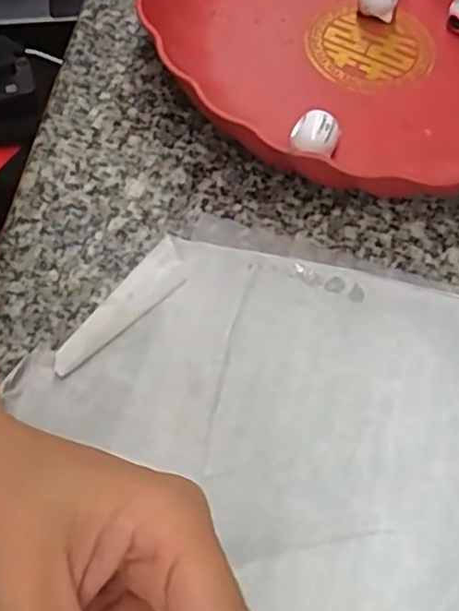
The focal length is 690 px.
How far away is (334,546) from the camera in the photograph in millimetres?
249

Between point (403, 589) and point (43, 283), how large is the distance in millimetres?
178

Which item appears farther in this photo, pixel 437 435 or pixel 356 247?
pixel 356 247

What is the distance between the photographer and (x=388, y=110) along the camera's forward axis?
33.7 centimetres

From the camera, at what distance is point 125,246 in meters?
0.300

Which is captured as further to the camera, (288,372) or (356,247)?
(356,247)

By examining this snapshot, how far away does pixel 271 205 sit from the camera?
0.314 m

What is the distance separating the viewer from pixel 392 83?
34.5 centimetres

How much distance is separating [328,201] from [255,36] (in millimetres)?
109

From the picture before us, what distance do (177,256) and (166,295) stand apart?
0.018m

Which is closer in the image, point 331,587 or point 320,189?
point 331,587

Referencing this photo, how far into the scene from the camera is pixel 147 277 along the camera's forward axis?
28.3cm

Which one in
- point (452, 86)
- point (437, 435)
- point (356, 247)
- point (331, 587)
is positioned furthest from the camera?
point (452, 86)

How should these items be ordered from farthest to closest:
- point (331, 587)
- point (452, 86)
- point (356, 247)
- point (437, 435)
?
point (452, 86)
point (356, 247)
point (437, 435)
point (331, 587)

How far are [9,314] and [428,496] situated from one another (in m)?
0.177

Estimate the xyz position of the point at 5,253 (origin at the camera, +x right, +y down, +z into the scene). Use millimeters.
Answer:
(-97, -24, 296)

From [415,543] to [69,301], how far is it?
6.31 inches

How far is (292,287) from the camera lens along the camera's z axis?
0.952 ft

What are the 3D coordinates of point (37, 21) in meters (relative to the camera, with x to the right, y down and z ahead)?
(-0.189, -0.281, 0.644)

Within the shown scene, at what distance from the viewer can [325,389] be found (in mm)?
274

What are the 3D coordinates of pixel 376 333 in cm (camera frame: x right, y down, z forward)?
(6.0, 1.0, 28.4)

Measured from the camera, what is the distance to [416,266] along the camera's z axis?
0.304m

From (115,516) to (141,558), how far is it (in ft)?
0.037
